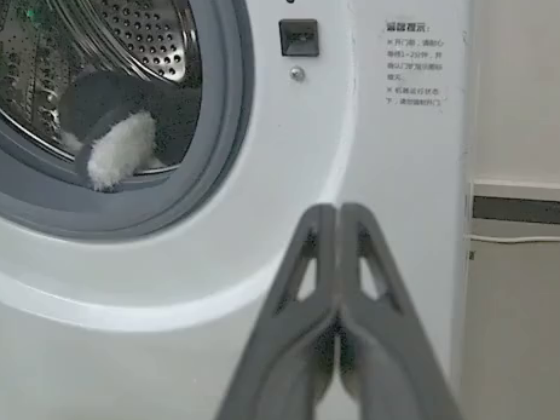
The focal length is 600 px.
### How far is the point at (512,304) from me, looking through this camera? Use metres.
0.804

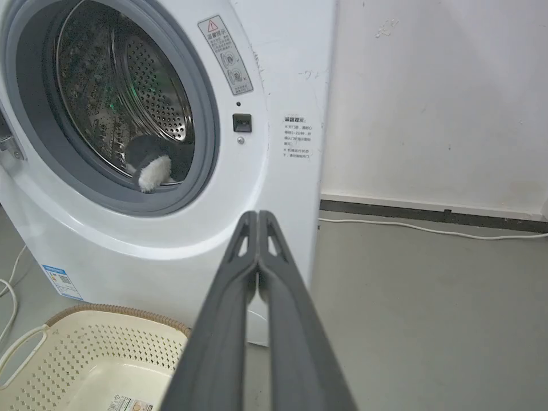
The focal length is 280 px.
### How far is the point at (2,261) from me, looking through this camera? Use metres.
0.799

